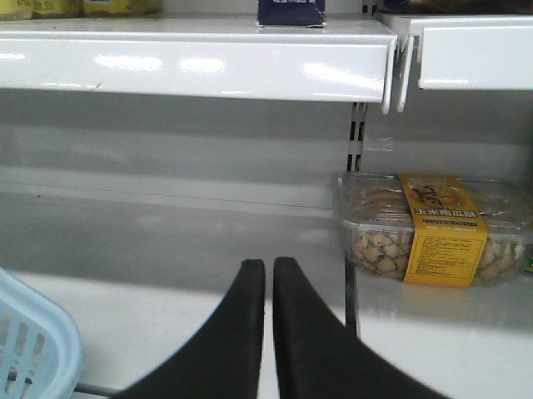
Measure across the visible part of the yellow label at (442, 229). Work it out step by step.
Real span ~ 7.2 cm
Endpoints: (415, 231), (486, 227)
Span in pixels = sqrt((486 - 415)**2 + (231 - 227)**2) = 71 px
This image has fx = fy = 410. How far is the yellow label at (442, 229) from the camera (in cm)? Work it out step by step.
Distance from the camera = focal length * real span / span in pixels = 410 * 7.2 / 71 = 41.6 cm
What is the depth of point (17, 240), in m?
0.614
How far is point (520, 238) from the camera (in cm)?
43.4
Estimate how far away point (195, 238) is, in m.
0.600
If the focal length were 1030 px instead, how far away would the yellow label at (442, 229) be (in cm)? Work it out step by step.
Distance from the camera = focal length * real span / span in pixels = 1030 * 7.2 / 71 = 104.5 cm
